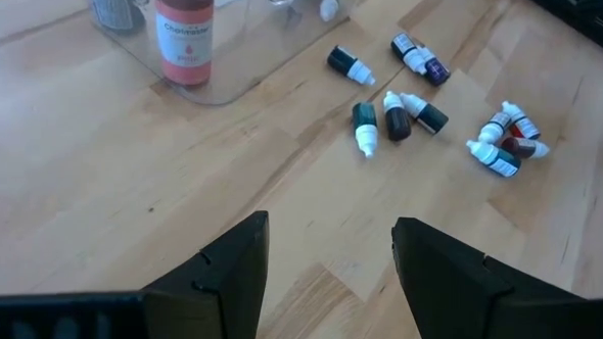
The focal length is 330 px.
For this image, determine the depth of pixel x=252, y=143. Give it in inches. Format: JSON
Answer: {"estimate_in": 9.8}
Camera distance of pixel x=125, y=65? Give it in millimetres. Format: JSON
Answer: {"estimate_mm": 253}
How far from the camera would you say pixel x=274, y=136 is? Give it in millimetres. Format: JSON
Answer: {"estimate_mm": 257}
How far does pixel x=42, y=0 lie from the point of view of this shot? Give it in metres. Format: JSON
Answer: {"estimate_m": 0.263}
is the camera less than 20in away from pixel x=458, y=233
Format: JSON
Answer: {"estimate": true}
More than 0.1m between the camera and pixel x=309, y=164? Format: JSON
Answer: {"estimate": true}
